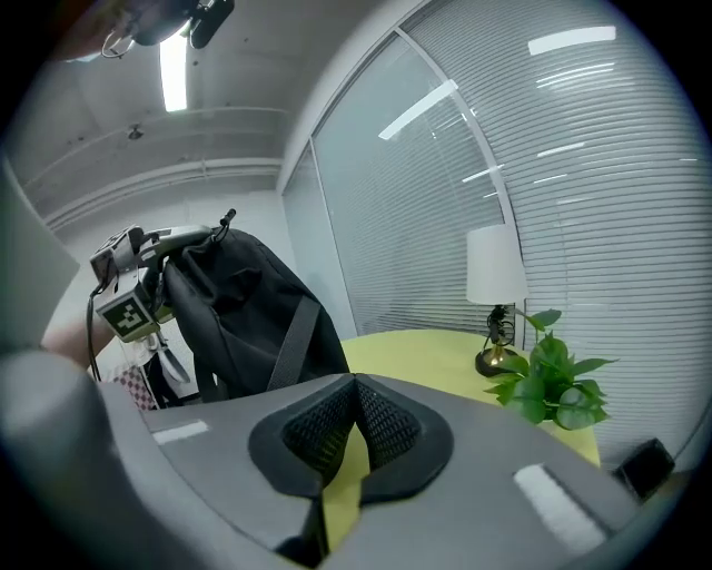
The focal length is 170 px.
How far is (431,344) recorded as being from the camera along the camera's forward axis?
2.212 feet

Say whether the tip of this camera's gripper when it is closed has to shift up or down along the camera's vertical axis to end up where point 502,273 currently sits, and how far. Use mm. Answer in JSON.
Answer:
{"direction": "up", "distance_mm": 84}

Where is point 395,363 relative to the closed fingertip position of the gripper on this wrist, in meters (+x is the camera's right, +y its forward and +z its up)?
(0.158, 0.501, -0.243)

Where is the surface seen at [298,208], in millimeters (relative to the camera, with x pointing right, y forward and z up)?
(-682, 1826, 923)

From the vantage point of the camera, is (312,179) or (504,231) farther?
(312,179)

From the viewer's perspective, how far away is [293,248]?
2.273 meters

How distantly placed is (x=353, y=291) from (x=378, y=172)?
853 mm

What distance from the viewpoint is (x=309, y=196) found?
1547mm

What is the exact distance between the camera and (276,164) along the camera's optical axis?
6.309 feet

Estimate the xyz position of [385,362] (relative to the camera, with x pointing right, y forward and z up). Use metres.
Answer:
(0.116, 0.630, -0.301)

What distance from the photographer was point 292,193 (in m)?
1.911

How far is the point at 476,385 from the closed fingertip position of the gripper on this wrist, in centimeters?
48.0

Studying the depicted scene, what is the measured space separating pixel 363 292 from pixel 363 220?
0.501 m

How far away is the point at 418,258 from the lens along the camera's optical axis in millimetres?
805

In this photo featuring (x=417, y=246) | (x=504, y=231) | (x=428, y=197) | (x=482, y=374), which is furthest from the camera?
(x=417, y=246)

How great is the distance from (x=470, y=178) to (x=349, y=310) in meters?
1.215

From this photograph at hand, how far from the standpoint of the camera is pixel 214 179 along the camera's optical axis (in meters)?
1.872

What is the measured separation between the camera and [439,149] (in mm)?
560

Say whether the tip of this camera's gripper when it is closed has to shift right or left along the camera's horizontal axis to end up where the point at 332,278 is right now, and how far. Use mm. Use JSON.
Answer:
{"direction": "left", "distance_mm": 220}

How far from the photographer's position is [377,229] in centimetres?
97.3

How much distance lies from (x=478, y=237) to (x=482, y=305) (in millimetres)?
397

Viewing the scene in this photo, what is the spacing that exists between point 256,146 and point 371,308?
9.733 feet

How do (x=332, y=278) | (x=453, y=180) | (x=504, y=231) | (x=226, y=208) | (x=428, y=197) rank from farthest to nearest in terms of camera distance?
(x=226, y=208) > (x=332, y=278) > (x=428, y=197) > (x=453, y=180) > (x=504, y=231)

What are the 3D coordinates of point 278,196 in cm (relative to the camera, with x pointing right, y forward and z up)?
(-122.9, 233.7, 142.9)

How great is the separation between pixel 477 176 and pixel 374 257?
703 mm

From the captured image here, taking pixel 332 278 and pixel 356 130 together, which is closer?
pixel 356 130

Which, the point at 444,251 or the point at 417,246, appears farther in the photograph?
the point at 417,246
